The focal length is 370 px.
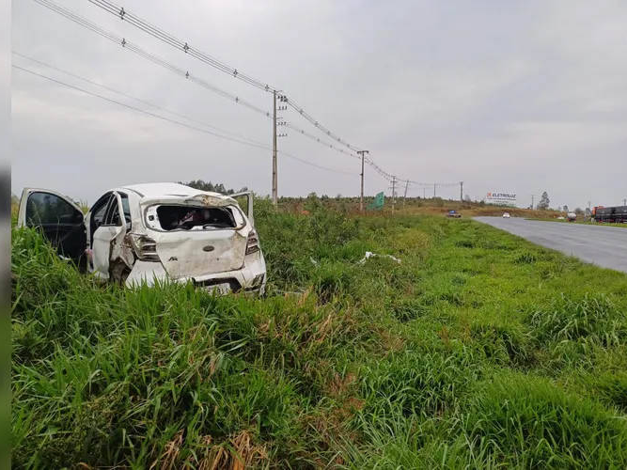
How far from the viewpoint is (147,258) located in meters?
3.22

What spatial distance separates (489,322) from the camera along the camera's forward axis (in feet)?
12.3

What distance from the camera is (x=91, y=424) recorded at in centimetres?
168

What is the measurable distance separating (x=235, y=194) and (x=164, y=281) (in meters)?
1.82

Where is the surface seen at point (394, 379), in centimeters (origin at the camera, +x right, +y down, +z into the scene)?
(59, 104, 266)

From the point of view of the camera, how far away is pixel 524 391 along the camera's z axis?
84.8 inches

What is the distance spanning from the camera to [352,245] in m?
7.42

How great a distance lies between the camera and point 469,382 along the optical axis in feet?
8.70

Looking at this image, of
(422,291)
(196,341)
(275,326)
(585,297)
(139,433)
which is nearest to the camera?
(139,433)

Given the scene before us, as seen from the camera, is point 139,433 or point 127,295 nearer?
point 139,433

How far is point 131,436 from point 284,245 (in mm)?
4499

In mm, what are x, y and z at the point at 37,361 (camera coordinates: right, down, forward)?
(-1570, 722, 2161)

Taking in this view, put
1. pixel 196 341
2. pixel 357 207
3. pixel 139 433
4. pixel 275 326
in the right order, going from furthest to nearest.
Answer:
1. pixel 357 207
2. pixel 275 326
3. pixel 196 341
4. pixel 139 433

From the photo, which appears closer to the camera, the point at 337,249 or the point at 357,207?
the point at 337,249

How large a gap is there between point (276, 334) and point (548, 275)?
574 centimetres

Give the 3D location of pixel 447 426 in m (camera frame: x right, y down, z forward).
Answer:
(0.81, 1.14, 2.19)

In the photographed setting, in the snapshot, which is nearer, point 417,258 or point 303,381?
point 303,381

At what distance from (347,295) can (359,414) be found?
221 cm

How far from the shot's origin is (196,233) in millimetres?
3423

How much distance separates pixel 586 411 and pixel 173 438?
7.07 ft

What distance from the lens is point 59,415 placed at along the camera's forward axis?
5.60 ft

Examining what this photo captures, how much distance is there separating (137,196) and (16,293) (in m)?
1.28

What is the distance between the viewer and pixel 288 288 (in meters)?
4.81
